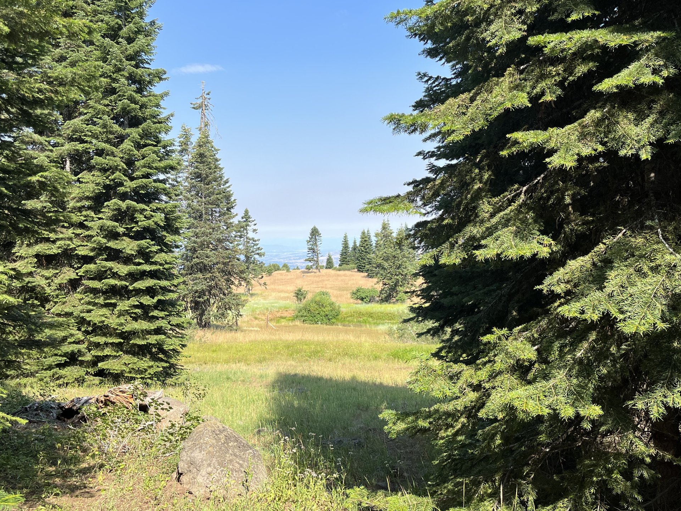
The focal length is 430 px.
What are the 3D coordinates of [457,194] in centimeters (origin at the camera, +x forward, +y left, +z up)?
(539, -142, 75)

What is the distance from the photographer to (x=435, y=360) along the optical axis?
5.71 metres

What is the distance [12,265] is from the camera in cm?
1186

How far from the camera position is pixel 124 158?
1379cm

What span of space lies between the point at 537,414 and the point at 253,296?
63.8 meters

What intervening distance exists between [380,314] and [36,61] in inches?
1836

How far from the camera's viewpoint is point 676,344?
3283 mm

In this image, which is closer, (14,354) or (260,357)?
(14,354)

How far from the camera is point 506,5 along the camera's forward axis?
447 centimetres

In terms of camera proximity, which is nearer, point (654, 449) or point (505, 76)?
point (654, 449)

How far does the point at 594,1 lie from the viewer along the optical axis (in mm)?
4548

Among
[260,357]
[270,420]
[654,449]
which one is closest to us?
[654,449]

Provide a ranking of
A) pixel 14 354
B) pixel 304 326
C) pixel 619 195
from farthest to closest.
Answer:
pixel 304 326, pixel 14 354, pixel 619 195

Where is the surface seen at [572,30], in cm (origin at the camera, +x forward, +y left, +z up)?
(431, -228, 222)

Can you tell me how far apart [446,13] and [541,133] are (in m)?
2.02

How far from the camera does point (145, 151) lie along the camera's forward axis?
13.7 m

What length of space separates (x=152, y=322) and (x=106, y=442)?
6192 mm

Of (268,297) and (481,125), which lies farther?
(268,297)

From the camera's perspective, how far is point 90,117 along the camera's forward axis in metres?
13.5

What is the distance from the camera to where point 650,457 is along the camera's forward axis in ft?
13.8

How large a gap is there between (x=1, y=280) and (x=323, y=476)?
5320 mm

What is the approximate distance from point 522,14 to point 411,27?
1.29 meters

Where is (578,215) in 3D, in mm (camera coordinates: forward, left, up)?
(4341, -2309, 399)
